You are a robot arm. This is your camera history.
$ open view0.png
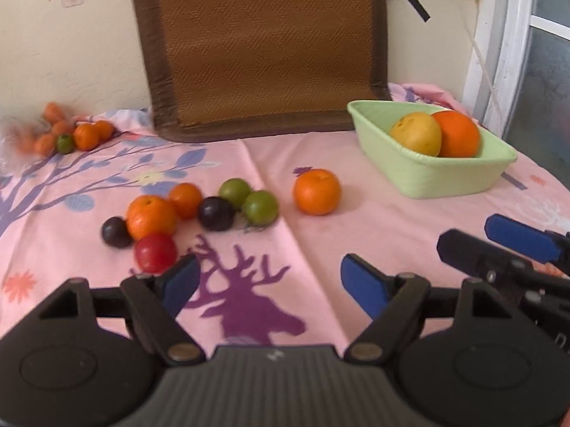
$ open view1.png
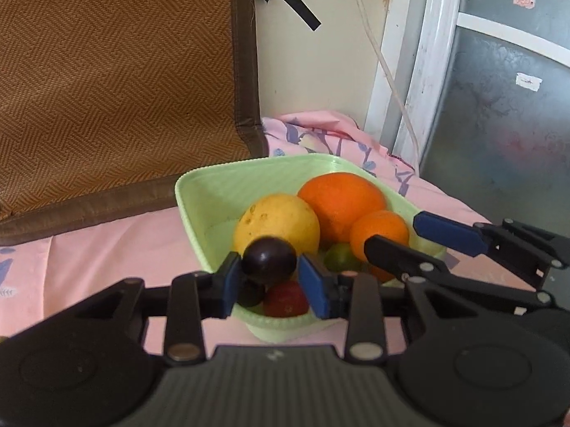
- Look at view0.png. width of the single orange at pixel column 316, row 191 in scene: 4 cm
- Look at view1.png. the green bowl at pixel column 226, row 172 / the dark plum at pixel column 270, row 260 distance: 14 cm
